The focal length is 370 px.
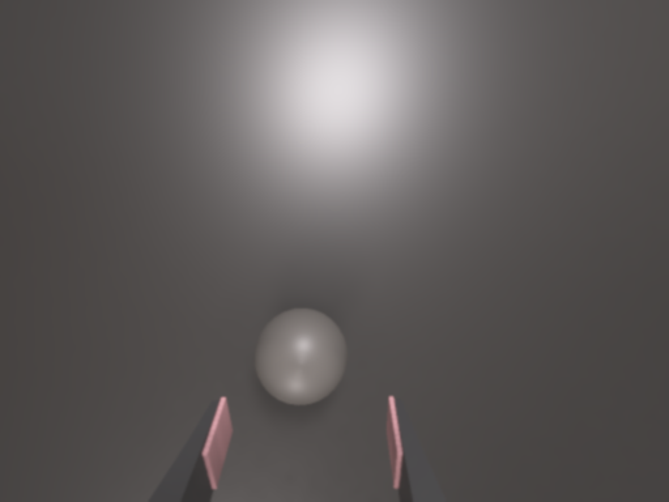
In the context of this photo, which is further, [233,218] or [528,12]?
[528,12]

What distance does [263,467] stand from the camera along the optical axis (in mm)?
251

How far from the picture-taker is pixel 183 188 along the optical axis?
0.258 m

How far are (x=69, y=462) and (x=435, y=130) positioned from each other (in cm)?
33.6

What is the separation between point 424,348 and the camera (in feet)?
0.867

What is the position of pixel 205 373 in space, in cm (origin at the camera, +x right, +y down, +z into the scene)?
(-8.7, 8.3, 25.2)

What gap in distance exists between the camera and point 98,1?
0.260 m

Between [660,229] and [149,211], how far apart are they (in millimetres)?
376

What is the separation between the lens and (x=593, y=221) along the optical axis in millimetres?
280

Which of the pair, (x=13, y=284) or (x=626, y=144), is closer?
(x=13, y=284)

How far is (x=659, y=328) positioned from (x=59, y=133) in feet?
1.484

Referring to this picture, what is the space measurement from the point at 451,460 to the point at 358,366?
0.305ft

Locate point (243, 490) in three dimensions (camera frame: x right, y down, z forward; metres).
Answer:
(-0.061, 0.161, 0.249)

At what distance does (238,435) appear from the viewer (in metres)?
0.251

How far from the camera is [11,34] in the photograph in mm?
255

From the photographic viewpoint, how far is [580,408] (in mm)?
271

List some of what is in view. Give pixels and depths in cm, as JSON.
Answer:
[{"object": "ball", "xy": [301, 356], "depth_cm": 20.2}]

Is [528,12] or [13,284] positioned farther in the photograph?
[528,12]
